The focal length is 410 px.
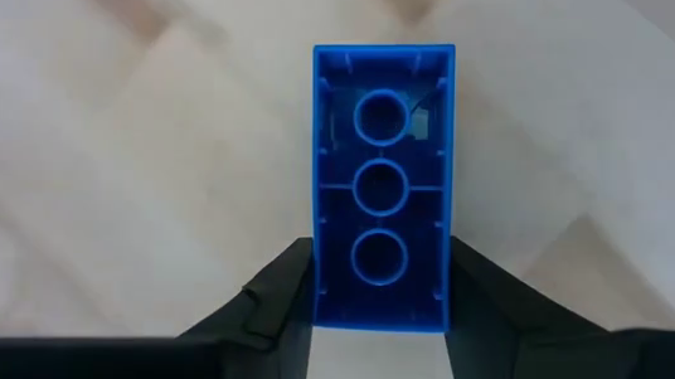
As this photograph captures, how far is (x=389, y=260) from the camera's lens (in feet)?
0.305

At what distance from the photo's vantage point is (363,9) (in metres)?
0.121

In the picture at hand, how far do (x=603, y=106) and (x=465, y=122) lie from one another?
0.039 metres

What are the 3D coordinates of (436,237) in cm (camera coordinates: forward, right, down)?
(9.1, 2.2, 1.1)

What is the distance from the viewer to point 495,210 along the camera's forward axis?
11.8cm

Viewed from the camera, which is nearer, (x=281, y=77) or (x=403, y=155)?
(x=403, y=155)

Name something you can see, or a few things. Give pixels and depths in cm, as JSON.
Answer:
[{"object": "blue block", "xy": [382, 185], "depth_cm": 9.3}]

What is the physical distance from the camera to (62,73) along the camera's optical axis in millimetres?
129

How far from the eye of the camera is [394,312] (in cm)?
9.0

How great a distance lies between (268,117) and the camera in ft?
0.405

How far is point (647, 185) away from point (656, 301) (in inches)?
1.29

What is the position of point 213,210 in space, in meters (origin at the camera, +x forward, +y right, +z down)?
(0.125, -0.038, 0.007)

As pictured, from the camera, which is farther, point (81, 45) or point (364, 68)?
point (81, 45)

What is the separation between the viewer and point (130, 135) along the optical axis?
0.127 meters

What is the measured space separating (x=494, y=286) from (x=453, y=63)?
0.046m

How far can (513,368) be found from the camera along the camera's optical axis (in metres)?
0.063

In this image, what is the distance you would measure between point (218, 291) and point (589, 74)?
0.126 metres
